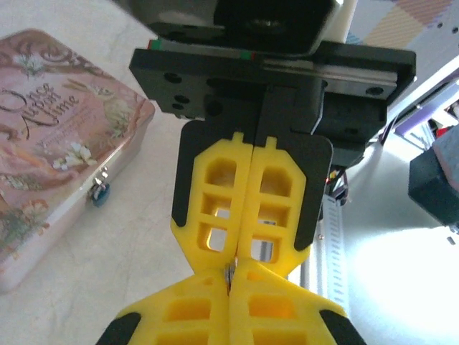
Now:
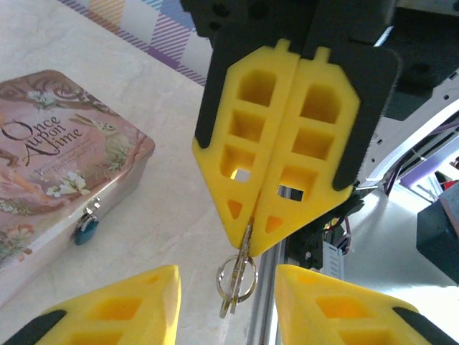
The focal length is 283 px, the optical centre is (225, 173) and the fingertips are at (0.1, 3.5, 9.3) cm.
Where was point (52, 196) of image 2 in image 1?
[60, 169]
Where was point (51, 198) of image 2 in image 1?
[59, 171]
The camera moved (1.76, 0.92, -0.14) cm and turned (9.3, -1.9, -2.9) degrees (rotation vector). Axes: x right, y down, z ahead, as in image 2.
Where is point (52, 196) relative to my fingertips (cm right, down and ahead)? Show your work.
Same point in image 1: (60, 169)
Lens distortion: small
With the camera's turn undone = (60, 169) rotated by (-9.3, 1.9, 2.9) degrees = (70, 207)
Disparity in x = 70 - 52 = 18 px
Pixels from centre = 70 - 225 = -155 px
Depth = (focal length · move right - pixels from centre · move ahead) / disparity = (283 · 1.76 - (-155) · (-0.14)) / 18 = (498.08 - 21.7) / 18 = 476.38 / 18 = 26.5 cm
Right of the camera ≈ -16.4 cm
Down from the camera ≈ 2.2 cm
From the fingertips = (right, down, depth) - fingertips = (-16.4, 2.2, 26.5) - (0.1, 3.5, 9.3) = (-16.5, -1.3, 17.2) cm
Would closing now pinch that exact spot? no
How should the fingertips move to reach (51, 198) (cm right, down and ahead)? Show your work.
Same point in image 1: (59, 171)
Lens distortion: small
With the camera's turn undone = (59, 171) rotated by (-9.3, 1.9, 2.9) degrees = (69, 209)
Disparity in x = 69 - 51 = 18 px
Pixels from centre = 69 - 225 = -156 px
Depth = (focal length · move right - pixels from centre · move ahead) / disparity = (283 · 1.76 - (-156) · (-0.14)) / 18 = (498.08 - 21.84) / 18 = 476.24 / 18 = 26.5 cm
Right of the camera ≈ -16.5 cm
Down from the camera ≈ 2.4 cm
From the fingertips = (right, down, depth) - fingertips = (-16.5, 2.4, 26.5) - (0.1, 3.5, 9.3) = (-16.6, -1.1, 17.2) cm
Would closing now pinch that exact spot? no
